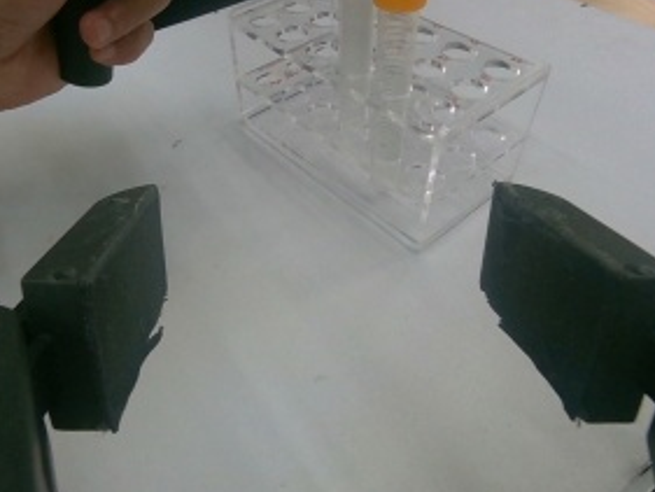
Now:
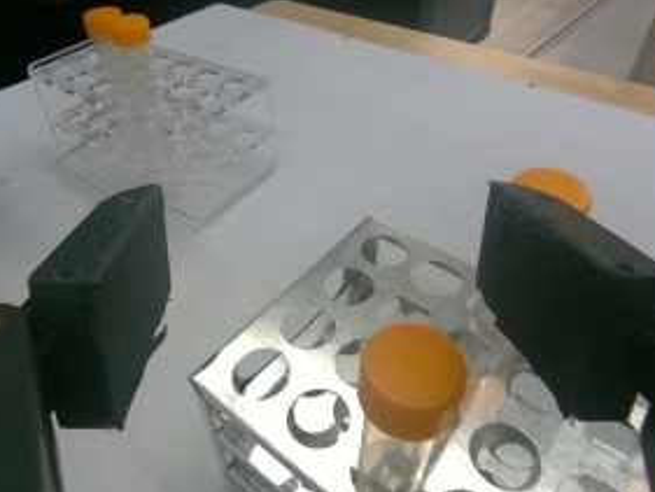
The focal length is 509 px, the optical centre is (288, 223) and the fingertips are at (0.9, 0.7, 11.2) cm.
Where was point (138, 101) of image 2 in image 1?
[376, 80]
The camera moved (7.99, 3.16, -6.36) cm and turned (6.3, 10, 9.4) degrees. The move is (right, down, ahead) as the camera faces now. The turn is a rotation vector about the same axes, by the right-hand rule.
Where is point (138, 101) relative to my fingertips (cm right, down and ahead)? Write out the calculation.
Same point in image 1: (376, 80)
Lens distortion: small
Corrected for the turn = (376, 80) rotated by (-6.3, -10, -9.4) degrees = (266, 135)
Parallax in x = 266 - 138 = 128 px
Pixels from centre = 266 - 288 = -22 px
Depth = (focal length * move right - pixels from centre * move ahead) / parallax = (509 * 7.99 - (-22) * (-6.36)) / 128 = (4066.91 - 139.92) / 128 = 3926.99 / 128 = 30.7 cm
Right of the camera = (x - centre x) * depth / focal length = (138 - 288) * 30.7 / 509 = -9.0 cm
Down from the camera = (y - centre y) * depth / focal length = (101 - 223) * 30.7 / 509 = -7.4 cm
From the fingertips = (right, down, depth) - fingertips = (-9.0, -7.4, 30.7) - (0.9, 0.7, 11.2) = (-9.9, -8.1, 19.5) cm
Would closing now pinch that exact spot? no
